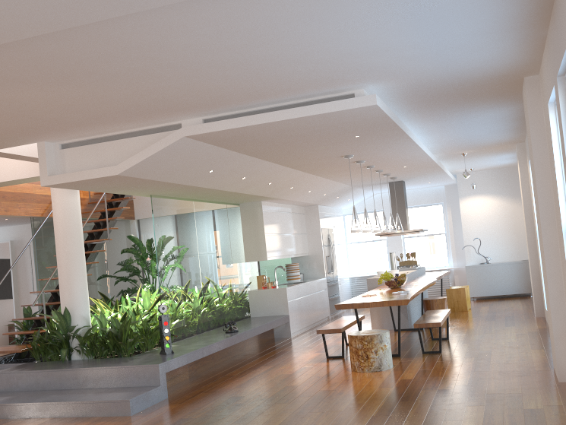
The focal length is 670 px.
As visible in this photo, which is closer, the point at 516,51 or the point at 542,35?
the point at 542,35

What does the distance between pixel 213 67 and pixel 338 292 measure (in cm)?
991

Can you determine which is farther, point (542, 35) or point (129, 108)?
point (129, 108)

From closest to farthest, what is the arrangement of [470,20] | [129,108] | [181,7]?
[181,7] → [470,20] → [129,108]

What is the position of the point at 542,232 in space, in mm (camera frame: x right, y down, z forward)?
(2291, 175, 5934)

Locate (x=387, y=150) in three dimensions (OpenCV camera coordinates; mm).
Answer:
(1318, -778, 8552)

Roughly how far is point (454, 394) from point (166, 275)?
4162mm

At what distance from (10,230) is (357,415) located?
28.8ft

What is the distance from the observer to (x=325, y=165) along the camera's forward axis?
938 centimetres

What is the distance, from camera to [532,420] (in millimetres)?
4753

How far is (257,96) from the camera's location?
5729mm

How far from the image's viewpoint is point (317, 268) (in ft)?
43.9

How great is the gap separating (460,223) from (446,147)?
16.9 ft

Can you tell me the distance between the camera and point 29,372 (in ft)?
24.0

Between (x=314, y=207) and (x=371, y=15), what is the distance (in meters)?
9.47

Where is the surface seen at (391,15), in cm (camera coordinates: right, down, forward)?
(65, -117, 405)

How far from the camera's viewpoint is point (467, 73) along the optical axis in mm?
5671

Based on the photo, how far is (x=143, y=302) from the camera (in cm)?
881

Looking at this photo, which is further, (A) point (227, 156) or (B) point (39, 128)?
(A) point (227, 156)

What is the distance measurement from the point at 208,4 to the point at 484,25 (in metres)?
1.90

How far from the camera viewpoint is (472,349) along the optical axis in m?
8.01

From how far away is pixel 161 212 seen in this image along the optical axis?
8.67 meters

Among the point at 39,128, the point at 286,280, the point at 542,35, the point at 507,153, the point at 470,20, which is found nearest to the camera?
the point at 470,20
